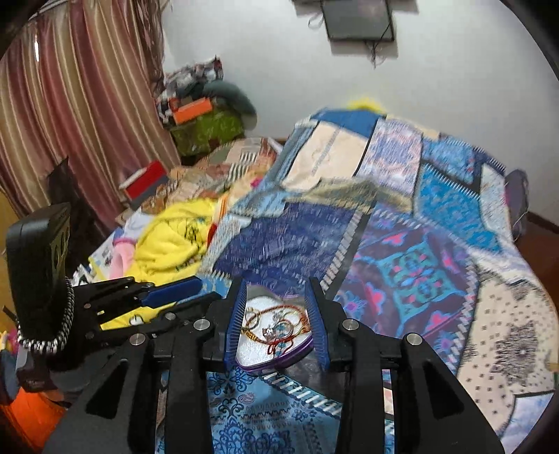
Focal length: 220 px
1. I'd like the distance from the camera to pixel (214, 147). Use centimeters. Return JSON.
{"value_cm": 120.3}
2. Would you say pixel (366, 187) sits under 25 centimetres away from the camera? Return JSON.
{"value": false}
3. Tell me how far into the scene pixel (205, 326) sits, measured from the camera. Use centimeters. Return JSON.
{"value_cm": 7.3}
